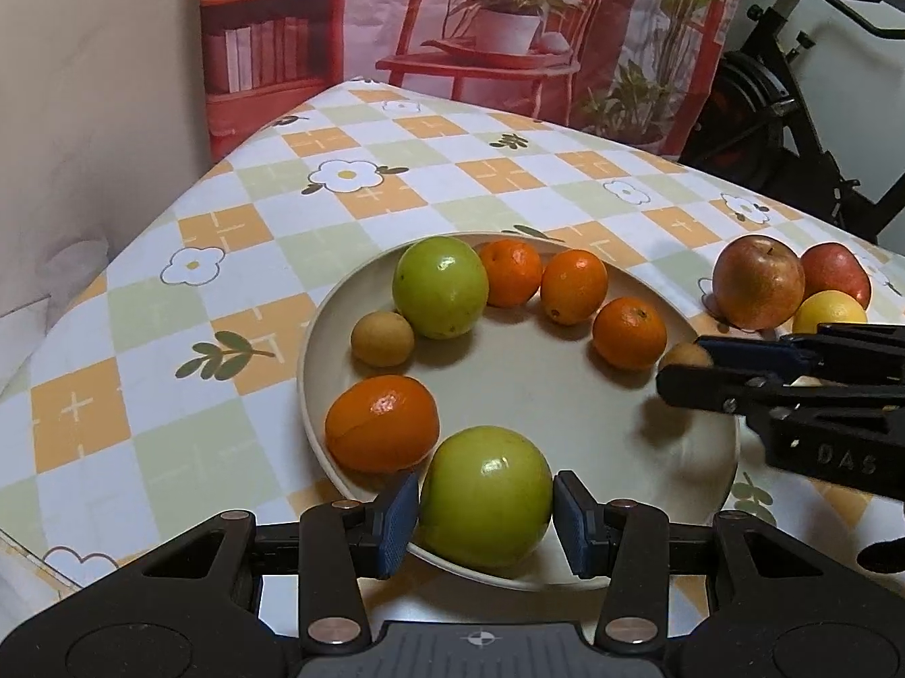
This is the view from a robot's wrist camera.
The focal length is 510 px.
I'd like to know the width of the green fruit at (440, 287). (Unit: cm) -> Somewhere near 4.5 centimetres.
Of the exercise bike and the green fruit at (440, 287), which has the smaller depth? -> the green fruit
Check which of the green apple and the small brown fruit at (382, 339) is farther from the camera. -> Farther: the small brown fruit
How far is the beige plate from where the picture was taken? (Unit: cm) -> It's roughly 23.7 centimetres from the lens.
